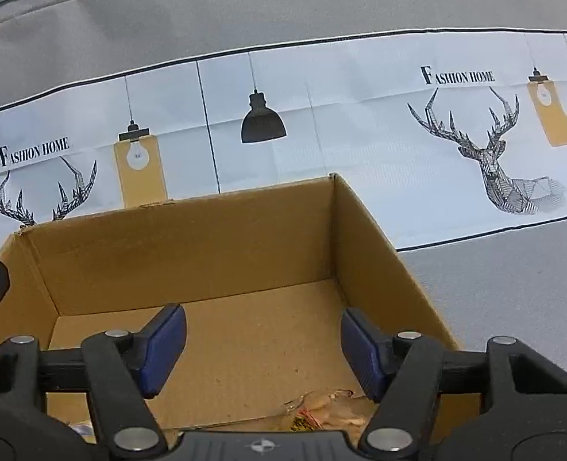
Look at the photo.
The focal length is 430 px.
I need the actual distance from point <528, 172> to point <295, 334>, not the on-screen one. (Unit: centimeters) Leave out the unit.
42.2

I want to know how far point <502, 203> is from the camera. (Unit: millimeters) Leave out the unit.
511

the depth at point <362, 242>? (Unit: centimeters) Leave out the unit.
30.1

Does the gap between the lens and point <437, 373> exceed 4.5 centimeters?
Yes

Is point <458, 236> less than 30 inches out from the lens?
Yes

